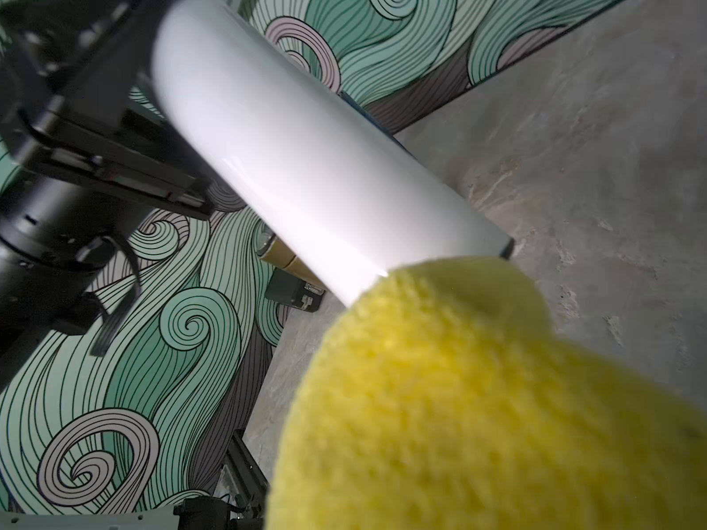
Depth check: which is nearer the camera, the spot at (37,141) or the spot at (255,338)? spot at (37,141)
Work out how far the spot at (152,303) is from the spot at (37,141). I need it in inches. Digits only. 25.1
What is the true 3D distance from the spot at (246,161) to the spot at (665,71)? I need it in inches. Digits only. 16.5
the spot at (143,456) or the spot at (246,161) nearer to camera spot at (246,161)
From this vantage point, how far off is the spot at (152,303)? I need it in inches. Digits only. 26.3
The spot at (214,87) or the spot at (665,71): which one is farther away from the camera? spot at (665,71)
